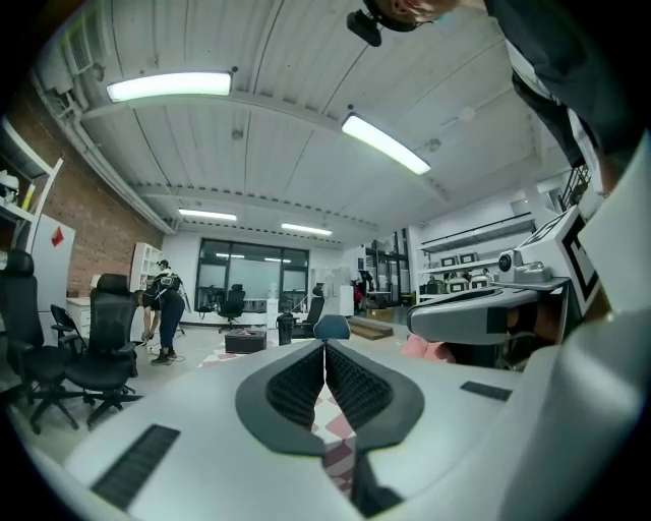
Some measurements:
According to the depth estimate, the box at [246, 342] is 2 feet from the camera.
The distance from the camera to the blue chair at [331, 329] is 6 feet.
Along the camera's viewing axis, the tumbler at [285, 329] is 3 feet out.
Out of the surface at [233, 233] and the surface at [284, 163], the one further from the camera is the surface at [233, 233].
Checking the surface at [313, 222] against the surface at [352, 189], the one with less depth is the surface at [352, 189].
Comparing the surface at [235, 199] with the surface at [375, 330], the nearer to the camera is the surface at [235, 199].
